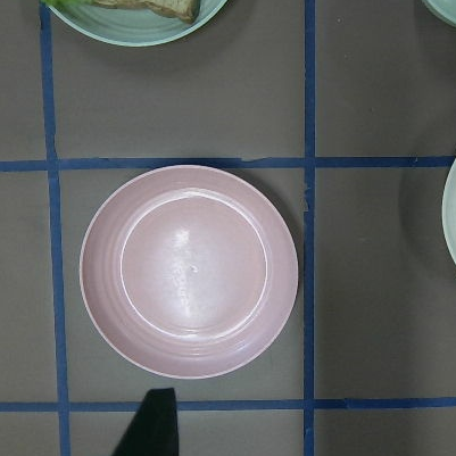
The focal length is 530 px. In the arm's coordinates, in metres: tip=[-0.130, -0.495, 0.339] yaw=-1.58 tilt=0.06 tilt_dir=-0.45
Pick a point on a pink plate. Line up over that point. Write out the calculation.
Pink plate: pixel (190, 257)
Where the gripper would land: (299, 248)
Error right in the picture ≈ -0.105 m
Error up in the picture ≈ -0.007 m
Picture right, in the arm's axes = (cos(yaw), sin(yaw)) = (cos(-1.58), sin(-1.58)) = (-0.009, -1.000)
Picture up, in the arm's axes = (-sin(yaw), cos(yaw)) = (1.000, -0.009)
Move = error right × picture right + error up × picture up = -0.105 × (-0.009, -1.000) + (-0.007) × (1.000, -0.009) = (-0.006, 0.105) m
Target = tip + move = (-0.130, -0.495) + (-0.006, 0.105) = (-0.136, -0.390) m
Length of the move = √((-0.006)² + 0.105²) = 0.105 m
Lined up before the move (within 0.02 m)? 0.105 ≥ 0.02, so no
